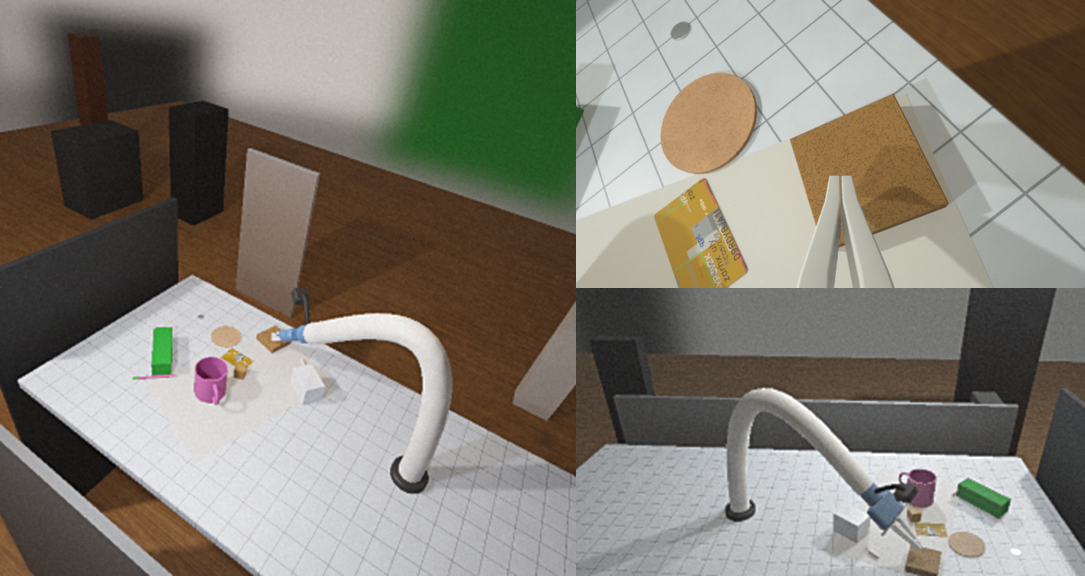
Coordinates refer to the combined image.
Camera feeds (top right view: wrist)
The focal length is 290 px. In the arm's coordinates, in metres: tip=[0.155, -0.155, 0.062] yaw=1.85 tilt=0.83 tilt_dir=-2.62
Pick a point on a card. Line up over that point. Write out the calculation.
Card: at (699, 240)
Going straight down, the gripper lands at: (846, 196)
Gap right in the picture ≈ -0.121 m
Gap up in the picture ≈ -0.027 m
Picture right, in the arm's axes = (cos(yaw), sin(yaw)) = (cos(1.85), sin(1.85)) = (-0.276, 0.961)
Picture up, in the arm's axes = (-sin(yaw), cos(yaw)) = (-0.961, -0.276)
Move = gap right * picture right + gap up * picture up = -0.121 * (-0.276, 0.961) + (-0.027) * (-0.961, -0.276) = (0.059, -0.109) m
New position = tip + move = (0.155, -0.155) + (0.059, -0.109) = (0.214, -0.264) m
Distance to move = sqrt(0.059^2 + (-0.109)^2) = 0.124 m
Lined up before the move (within 0.02 m)? 0.124 >= 0.02, so no
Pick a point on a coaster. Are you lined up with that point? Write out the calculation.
Coaster: at (708, 123)
Going straight down, the gripper lands at: (846, 196)
Gap right in the picture ≈ -0.125 m
Gap up in the picture ≈ 0.071 m
Picture right, in the arm's axes = (cos(yaw), sin(yaw)) = (cos(1.85), sin(1.85)) = (-0.276, 0.961)
Picture up, in the arm's axes = (-sin(yaw), cos(yaw)) = (-0.961, -0.276)
Move = gap right * picture right + gap up * picture up = -0.125 * (-0.276, 0.961) + 0.071 * (-0.961, -0.276) = (-0.034, -0.140) m
New position = tip + move = (0.155, -0.155) + (-0.034, -0.140) = (0.121, -0.295) m
Distance to move = sqrt((-0.034)^2 + (-0.140)^2) = 0.144 m
Lined up (within 0.02 m)? 0.144 >= 0.02, so no
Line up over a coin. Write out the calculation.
Coin: at (680, 30)
Going straight down, the gripper lands at: (846, 196)
Gap right in the picture ≈ -0.181 m
Gap up in the picture ≈ 0.185 m
Picture right, in the arm's axes = (cos(yaw), sin(yaw)) = (cos(1.85), sin(1.85)) = (-0.276, 0.961)
Picture up, in the arm's axes = (-sin(yaw), cos(yaw)) = (-0.961, -0.276)
Move = gap right * picture right + gap up * picture up = -0.181 * (-0.276, 0.961) + 0.185 * (-0.961, -0.276) = (-0.128, -0.225) m
New position = tip + move = (0.155, -0.155) + (-0.128, -0.225) = (0.027, -0.380) m
Distance to move = sqrt((-0.128)^2 + (-0.225)^2) = 0.259 m
Lined up before the move (within 0.02 m)? 0.259 >= 0.02, so no
